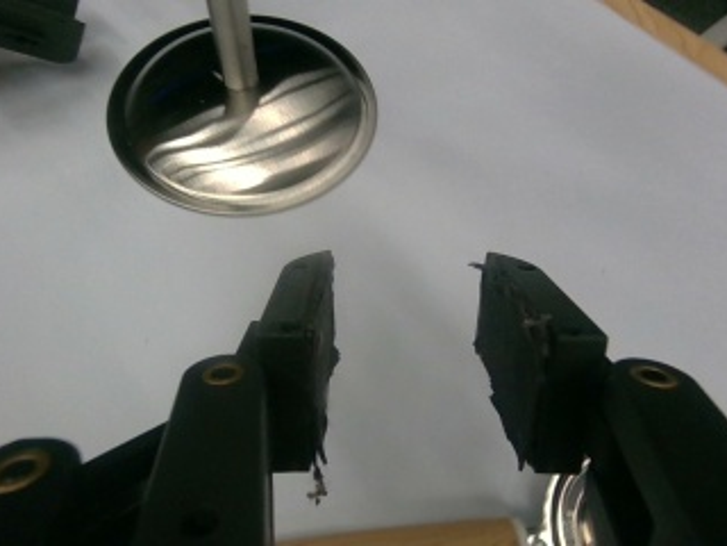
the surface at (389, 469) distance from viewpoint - 20.0 cm
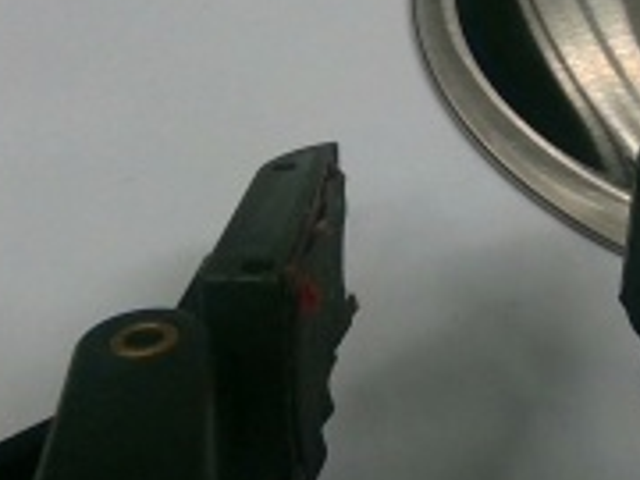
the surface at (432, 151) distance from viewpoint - 13.7 cm
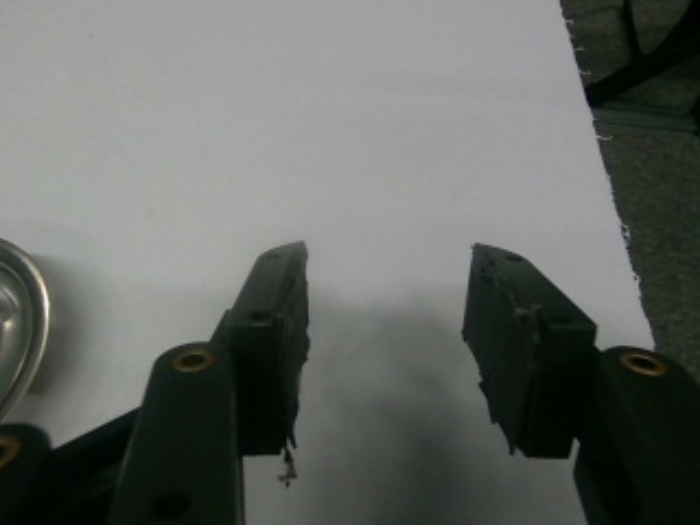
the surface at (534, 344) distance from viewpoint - 7.2 cm
